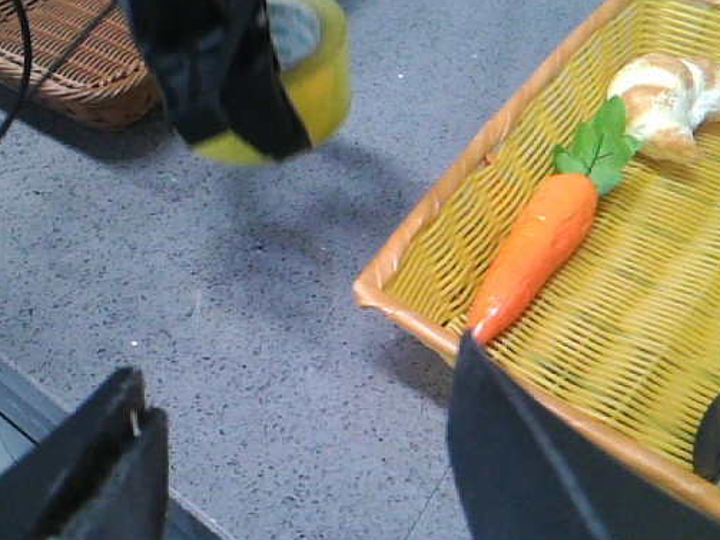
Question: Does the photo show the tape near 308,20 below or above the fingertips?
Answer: above

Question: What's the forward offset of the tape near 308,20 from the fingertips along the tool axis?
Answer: 29.7 centimetres

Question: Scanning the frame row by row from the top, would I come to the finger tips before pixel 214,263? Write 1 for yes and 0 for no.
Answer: 0

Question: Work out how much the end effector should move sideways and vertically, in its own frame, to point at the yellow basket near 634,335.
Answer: right: 18.6 centimetres, down: 12.7 centimetres

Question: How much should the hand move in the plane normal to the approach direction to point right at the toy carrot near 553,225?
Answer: right: 14.7 centimetres, down: 7.5 centimetres

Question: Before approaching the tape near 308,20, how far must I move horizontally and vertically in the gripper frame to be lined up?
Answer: right: 0.5 centimetres, up: 3.8 centimetres

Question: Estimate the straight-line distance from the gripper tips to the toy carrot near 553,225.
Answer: 32.8 centimetres

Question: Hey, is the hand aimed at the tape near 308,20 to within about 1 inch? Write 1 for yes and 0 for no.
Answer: 0

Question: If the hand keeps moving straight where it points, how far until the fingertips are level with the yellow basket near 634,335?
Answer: 24.9 centimetres

